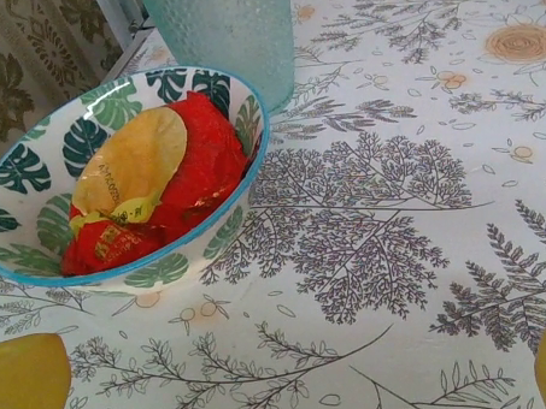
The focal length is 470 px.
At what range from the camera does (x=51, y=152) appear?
22.4 cm

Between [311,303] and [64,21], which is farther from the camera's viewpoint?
[64,21]

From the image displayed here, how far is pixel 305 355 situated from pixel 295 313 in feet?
0.059

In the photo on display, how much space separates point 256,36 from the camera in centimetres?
23.0

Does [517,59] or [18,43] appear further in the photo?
[18,43]

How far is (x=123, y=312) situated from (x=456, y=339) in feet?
0.449

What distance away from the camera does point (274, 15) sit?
23.0 centimetres

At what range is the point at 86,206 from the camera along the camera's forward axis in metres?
0.201

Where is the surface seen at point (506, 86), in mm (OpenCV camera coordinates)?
(127, -64, 245)

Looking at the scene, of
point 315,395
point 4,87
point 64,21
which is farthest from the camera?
point 64,21

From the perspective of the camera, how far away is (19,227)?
0.197 m

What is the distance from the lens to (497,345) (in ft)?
0.527

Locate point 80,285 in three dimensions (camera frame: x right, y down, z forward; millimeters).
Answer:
(-66, 28, 164)

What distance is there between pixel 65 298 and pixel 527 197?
8.32 inches

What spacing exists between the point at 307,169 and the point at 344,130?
33 millimetres

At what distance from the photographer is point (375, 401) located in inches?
6.27

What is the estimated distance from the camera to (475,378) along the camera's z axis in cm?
15.6

